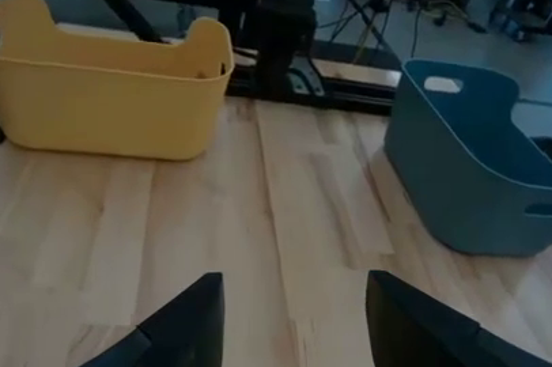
What do the fingertips have to move, sideways, up/down and forward/back, to reach the yellow bin at [93, 94], in centimetres? Answer: 16.6 cm to the left, then 1.0 cm up, then 37.2 cm forward.
Horizontal alignment with the teal bin at [498, 203] requires moving which way, left or right? Answer: Right.
Estimate depth: the teal bin at [498, 203]. I need it in centimetres. Answer: 44.4 cm.
